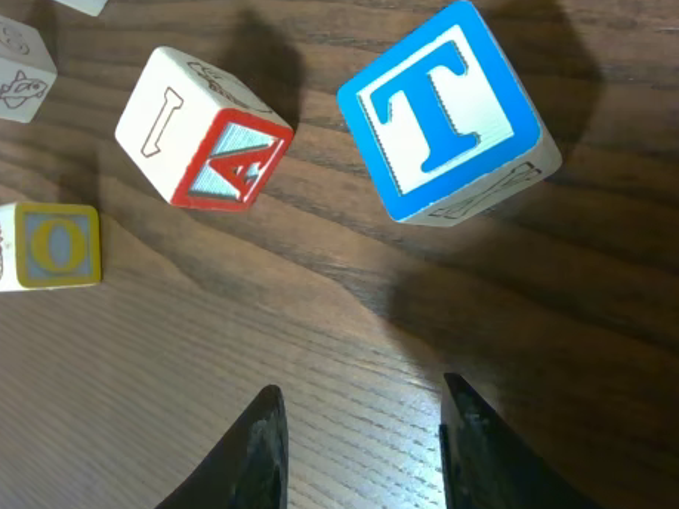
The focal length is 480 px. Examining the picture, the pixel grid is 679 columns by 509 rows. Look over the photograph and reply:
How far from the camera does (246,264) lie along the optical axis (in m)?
0.147

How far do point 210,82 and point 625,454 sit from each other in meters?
0.125

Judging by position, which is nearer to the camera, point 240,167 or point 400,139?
point 400,139

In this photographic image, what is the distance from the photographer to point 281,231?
0.457ft

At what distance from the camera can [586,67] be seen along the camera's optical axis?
98 mm

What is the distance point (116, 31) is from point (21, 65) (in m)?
0.043

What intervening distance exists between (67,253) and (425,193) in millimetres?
143

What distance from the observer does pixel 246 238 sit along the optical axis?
0.147 metres

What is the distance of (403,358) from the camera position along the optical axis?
120 mm

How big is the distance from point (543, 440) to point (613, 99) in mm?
73

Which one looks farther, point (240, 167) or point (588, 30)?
point (240, 167)

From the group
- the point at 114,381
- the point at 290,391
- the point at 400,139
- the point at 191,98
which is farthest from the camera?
the point at 114,381

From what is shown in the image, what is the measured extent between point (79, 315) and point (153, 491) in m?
0.074

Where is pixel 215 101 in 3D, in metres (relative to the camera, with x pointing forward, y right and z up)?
(0.111, -0.029, 0.036)

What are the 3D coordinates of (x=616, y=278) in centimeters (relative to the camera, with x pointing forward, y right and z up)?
(9.6, 5.6, -0.5)

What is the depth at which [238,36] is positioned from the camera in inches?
5.80

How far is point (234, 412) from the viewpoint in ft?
0.492

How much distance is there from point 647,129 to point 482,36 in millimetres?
41

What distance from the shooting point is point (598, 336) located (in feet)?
0.320

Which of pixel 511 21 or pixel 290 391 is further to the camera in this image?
pixel 290 391

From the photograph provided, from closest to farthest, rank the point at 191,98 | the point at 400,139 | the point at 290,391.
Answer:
the point at 400,139 → the point at 191,98 → the point at 290,391

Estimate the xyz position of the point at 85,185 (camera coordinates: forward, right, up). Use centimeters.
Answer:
(18.9, -10.0, 2.7)

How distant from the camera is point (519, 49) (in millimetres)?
105
